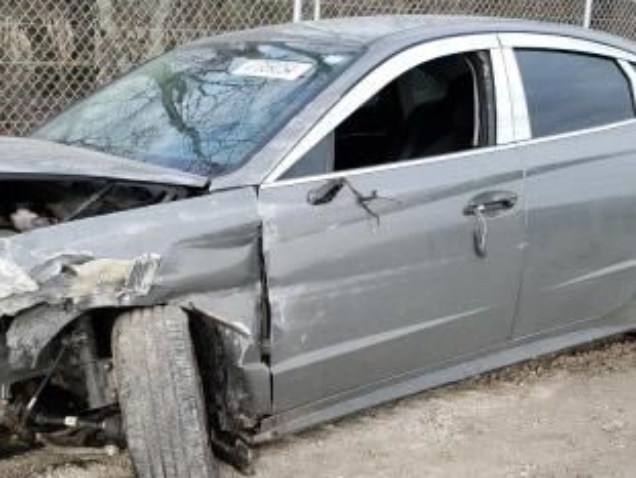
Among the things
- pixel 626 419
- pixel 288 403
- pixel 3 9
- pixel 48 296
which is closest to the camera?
pixel 48 296

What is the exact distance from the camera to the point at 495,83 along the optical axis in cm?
432

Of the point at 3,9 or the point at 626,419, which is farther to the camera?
the point at 3,9

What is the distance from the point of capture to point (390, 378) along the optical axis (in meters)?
3.94

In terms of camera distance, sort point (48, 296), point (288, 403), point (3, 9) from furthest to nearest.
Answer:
point (3, 9) → point (288, 403) → point (48, 296)

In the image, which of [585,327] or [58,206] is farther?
[585,327]

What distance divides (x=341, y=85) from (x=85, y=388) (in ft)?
4.70

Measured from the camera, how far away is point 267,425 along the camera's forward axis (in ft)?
11.9

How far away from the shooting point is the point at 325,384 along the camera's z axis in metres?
3.70

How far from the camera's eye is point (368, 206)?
3713mm

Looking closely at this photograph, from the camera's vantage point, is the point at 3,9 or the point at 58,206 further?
the point at 3,9

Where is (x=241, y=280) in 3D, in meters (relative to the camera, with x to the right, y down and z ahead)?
(-0.26, 0.14, 3.42)

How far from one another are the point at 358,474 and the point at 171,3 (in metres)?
4.36

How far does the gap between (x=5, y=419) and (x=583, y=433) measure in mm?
2338

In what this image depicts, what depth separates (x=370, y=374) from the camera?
3841 millimetres

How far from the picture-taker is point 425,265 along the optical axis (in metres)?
3.88

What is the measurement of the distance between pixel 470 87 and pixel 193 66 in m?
1.17

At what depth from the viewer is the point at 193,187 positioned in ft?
11.3

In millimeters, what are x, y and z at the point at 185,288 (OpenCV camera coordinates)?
(-428, 159, 3298)

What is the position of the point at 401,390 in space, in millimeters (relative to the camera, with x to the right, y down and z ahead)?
(322, 592, 3994)

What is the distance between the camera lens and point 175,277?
10.7 feet

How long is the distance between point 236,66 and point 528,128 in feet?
4.03

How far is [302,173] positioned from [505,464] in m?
1.40
